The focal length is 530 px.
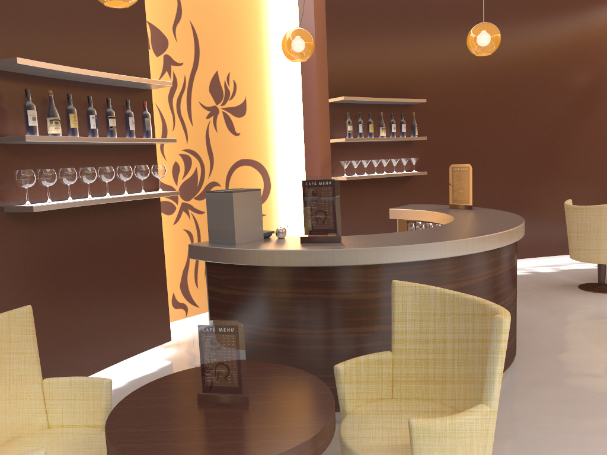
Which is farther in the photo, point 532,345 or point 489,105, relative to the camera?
point 489,105

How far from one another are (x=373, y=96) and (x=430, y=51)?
41.7 inches

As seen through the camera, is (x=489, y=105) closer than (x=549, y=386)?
No

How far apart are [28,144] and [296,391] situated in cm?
247

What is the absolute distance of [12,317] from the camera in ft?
7.62

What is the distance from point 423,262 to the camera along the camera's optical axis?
3.13 metres

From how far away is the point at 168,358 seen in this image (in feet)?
14.6

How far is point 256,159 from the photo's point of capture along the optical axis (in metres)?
6.16

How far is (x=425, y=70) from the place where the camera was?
658 centimetres

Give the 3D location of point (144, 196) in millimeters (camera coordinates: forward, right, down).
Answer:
(3988, -1203, -232)

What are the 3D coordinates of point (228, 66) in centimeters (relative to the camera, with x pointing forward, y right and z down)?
(580, -83, -177)

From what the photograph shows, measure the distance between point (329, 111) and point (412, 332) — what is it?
151 inches

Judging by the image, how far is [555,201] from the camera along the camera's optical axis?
24.3ft

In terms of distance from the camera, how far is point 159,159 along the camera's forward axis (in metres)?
5.27

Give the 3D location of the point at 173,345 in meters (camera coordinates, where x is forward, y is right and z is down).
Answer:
(4.76, -1.17, 1.07)

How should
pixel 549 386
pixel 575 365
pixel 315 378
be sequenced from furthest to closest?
pixel 575 365 > pixel 549 386 > pixel 315 378

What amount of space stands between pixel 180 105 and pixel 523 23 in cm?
472

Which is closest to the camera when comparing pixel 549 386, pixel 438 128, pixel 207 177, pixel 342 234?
pixel 549 386

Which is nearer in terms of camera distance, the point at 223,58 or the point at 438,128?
the point at 223,58

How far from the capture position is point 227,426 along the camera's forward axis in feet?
6.19

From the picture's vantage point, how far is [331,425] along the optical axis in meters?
1.93

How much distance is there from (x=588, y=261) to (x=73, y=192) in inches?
207

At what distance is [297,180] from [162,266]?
2.61m
